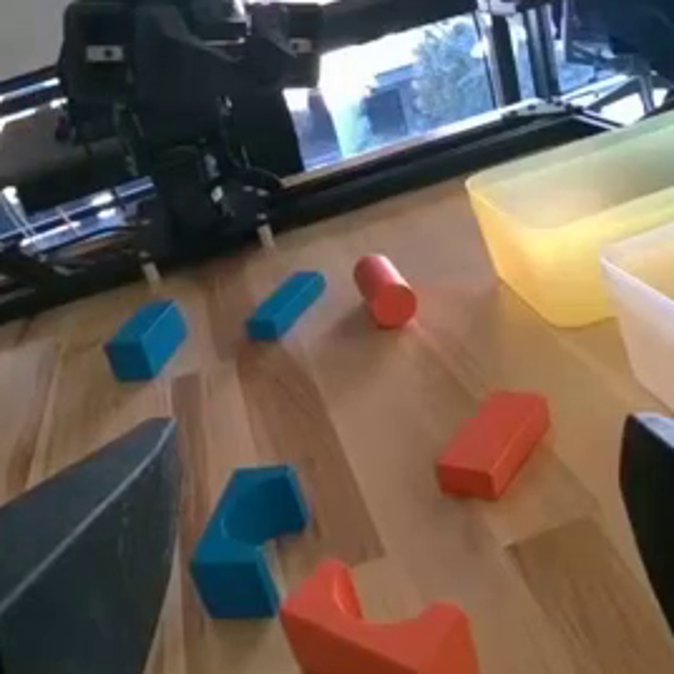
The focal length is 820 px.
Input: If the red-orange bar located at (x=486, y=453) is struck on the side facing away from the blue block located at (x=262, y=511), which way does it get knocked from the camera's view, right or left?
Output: Left
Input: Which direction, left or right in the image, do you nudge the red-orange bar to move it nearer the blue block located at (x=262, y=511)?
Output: Left
